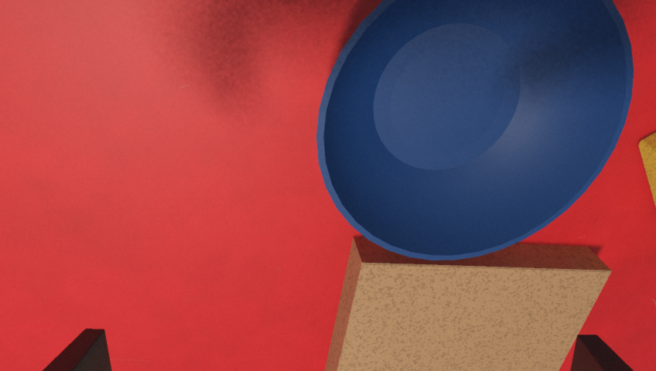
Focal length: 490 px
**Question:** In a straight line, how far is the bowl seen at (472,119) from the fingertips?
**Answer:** 16.8 centimeters

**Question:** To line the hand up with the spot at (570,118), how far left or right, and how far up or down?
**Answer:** 11.0 centimeters to the right, then 2.6 centimeters up

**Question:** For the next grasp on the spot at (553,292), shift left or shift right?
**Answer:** right

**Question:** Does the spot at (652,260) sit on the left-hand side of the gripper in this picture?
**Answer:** no

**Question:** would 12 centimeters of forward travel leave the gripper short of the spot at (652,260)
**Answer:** yes

